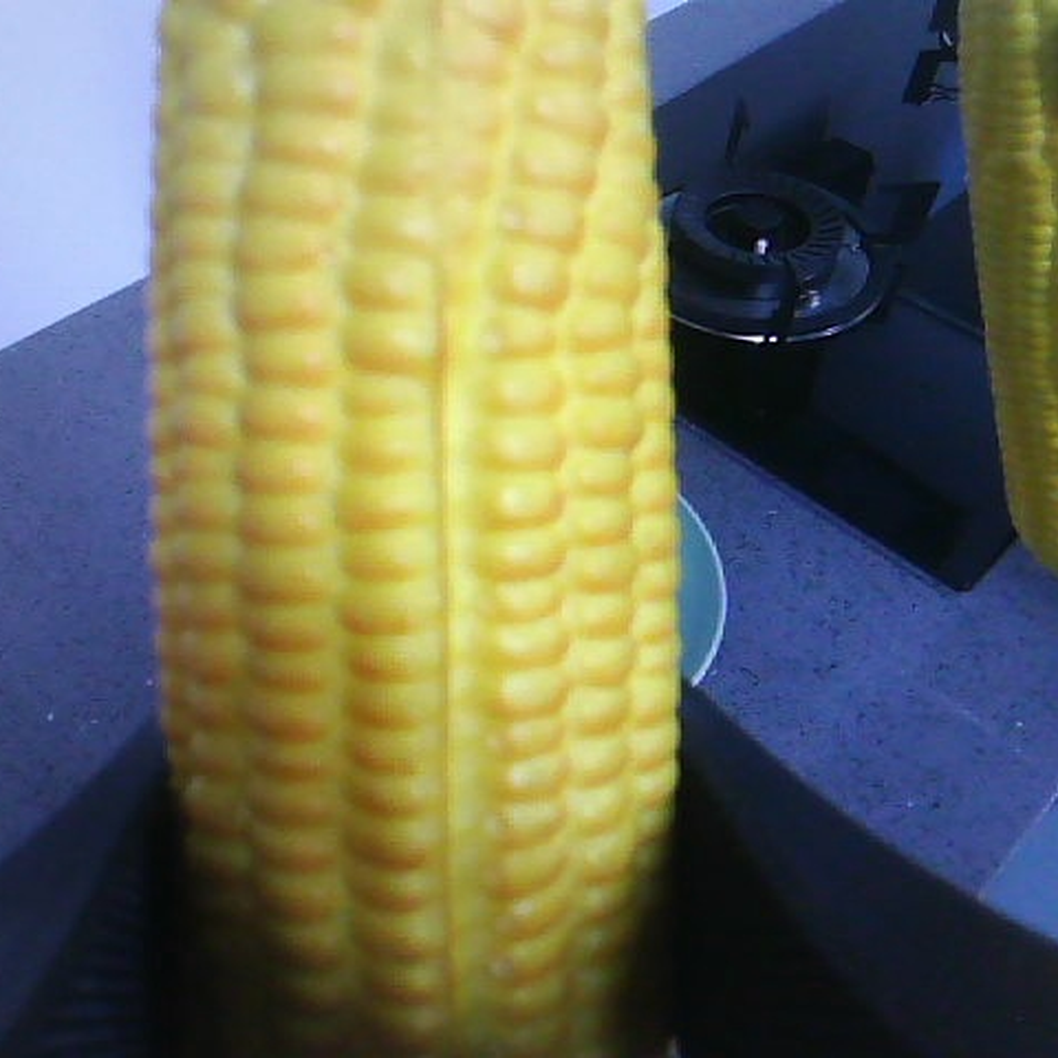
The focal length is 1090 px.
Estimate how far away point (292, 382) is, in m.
0.084
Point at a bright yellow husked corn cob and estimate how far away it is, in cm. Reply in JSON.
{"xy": [411, 554], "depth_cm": 8.5}
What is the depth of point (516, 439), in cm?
8.7
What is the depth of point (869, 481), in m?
0.583
